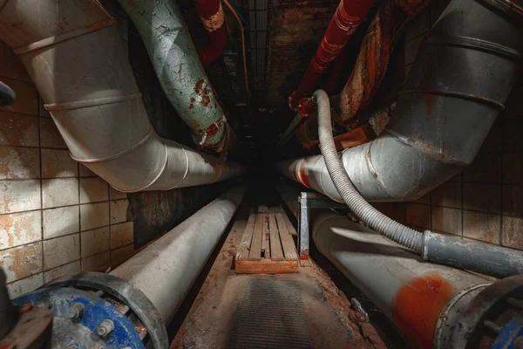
camera range to the flexible hose at (351, 191) = 1.78 m.
the metal clamp band at (457, 96) tip-to-tip length = 0.57 m.
the flexible hose at (351, 191) measured width = 0.10 m.
the large silver pipe at (180, 255) width (real) = 0.36 m.
direct distance the flexible hose at (351, 191)–the metal clamp band at (457, 96) = 0.79 m.
